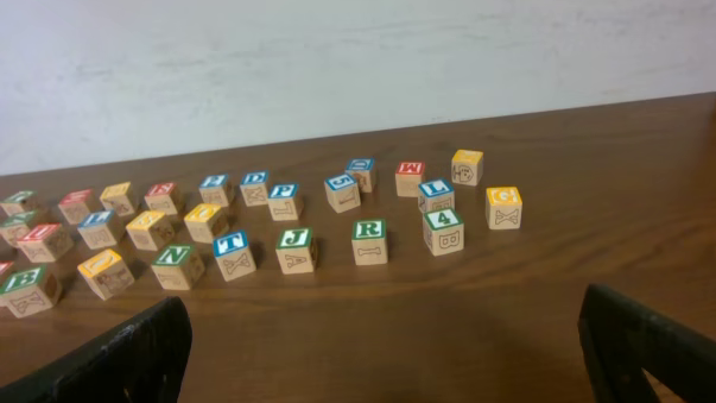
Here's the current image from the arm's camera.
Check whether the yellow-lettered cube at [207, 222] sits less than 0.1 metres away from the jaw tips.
nope

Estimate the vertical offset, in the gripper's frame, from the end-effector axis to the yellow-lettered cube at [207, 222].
down: 0.127 metres

